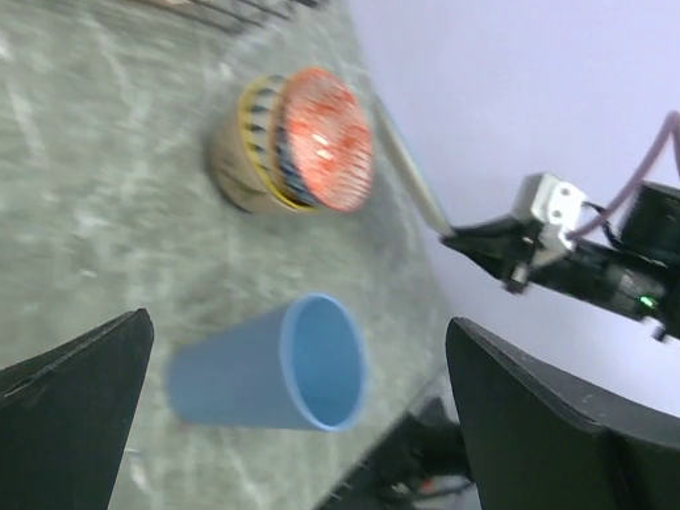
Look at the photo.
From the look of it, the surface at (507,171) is 81.4cm from the camera.
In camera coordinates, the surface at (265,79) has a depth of 42.2cm.
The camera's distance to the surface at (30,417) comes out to 8.6cm.
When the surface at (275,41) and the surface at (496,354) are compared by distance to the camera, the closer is the surface at (496,354).
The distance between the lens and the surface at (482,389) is 11.6cm.
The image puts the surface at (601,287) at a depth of 47.1cm.
